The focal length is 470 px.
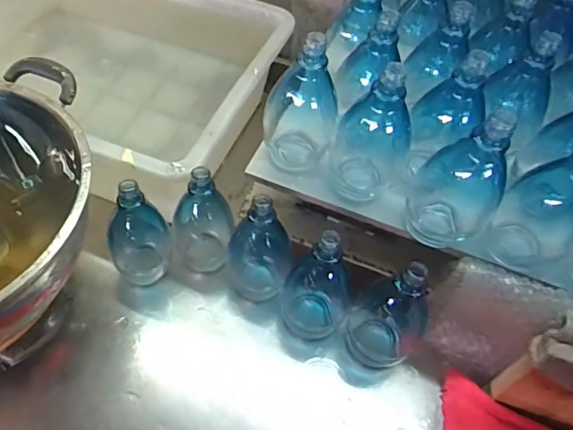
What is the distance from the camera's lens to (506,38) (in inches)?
21.29

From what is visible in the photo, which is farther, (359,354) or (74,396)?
(359,354)

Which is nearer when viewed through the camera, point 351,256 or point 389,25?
point 389,25

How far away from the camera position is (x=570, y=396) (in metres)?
0.452

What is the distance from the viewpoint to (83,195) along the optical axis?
0.387 m

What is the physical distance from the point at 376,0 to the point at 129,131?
373 mm

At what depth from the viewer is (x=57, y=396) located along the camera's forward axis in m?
0.466

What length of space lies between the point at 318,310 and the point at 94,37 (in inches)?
23.25

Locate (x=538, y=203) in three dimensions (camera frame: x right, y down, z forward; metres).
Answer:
(0.240, -0.011, 0.493)

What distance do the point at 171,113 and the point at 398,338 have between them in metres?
0.441

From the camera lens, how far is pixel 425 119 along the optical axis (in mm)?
504

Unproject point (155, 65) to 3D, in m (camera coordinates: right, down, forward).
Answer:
(-0.217, -0.242, 0.744)

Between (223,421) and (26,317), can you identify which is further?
(223,421)

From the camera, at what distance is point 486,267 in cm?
46.8

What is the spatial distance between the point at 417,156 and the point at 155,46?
1.598 ft

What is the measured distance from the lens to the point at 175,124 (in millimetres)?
682

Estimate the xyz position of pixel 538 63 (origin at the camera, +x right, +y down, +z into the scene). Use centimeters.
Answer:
(22.8, -14.0, 47.0)

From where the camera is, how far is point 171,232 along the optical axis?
0.547 m

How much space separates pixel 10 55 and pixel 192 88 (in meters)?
0.315

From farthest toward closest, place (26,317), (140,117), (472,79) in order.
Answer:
(140,117)
(472,79)
(26,317)

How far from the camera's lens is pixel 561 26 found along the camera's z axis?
0.572 metres

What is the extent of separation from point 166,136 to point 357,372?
1.338 ft

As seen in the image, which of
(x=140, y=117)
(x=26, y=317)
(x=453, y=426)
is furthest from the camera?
(x=140, y=117)
